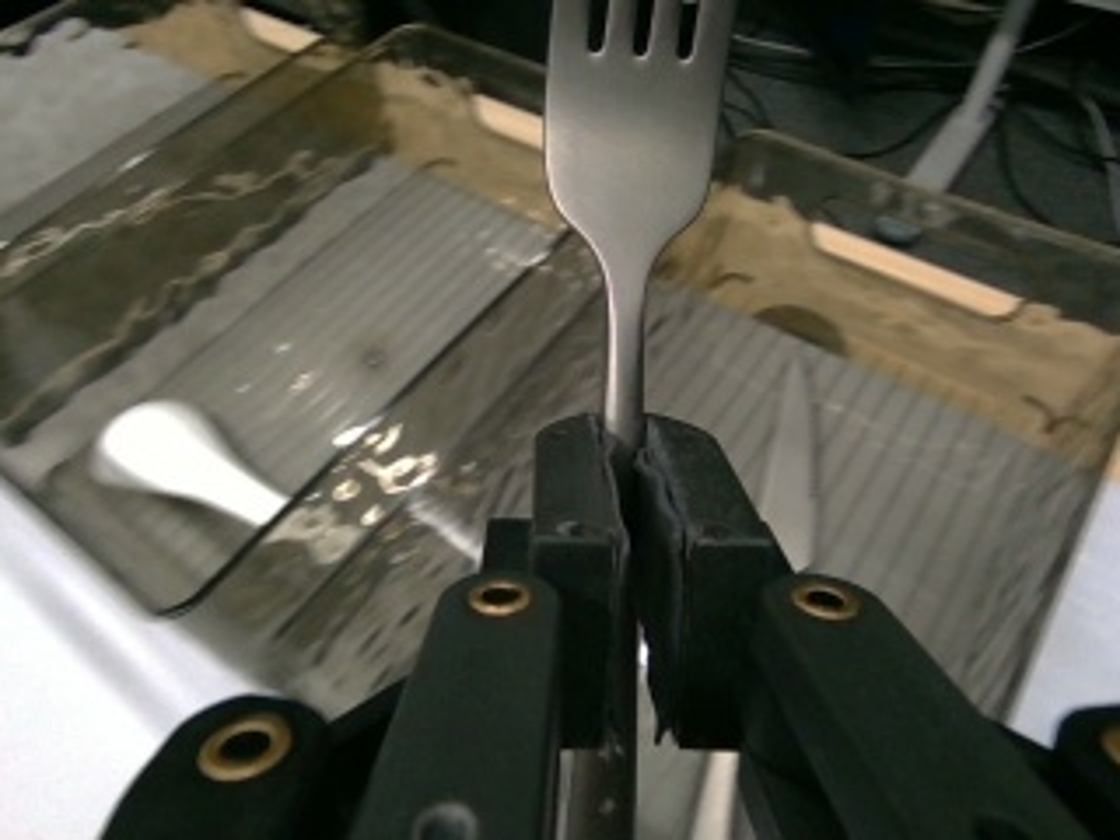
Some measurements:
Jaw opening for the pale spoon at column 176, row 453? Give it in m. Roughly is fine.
0.03 meters
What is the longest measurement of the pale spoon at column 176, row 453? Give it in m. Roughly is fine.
0.07 meters
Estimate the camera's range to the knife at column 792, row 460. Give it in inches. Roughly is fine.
12 inches
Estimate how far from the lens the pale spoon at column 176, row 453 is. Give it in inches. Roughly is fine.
12 inches
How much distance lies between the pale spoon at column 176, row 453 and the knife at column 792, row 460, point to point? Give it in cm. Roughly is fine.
24 centimeters
